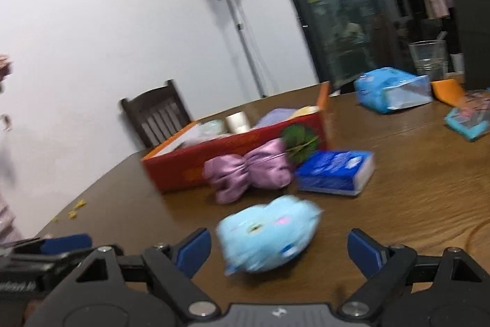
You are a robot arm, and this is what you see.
Quick question, how long is the light-blue plush toy at x=267, y=233 in millimetres? 84 mm
In this image, is the light-blue plush toy at x=267, y=233 narrower than 20 mm? (yes/no) No
So how far away from us is the light-blue plush toy at x=267, y=233 in this picture in millimetres? 189 mm
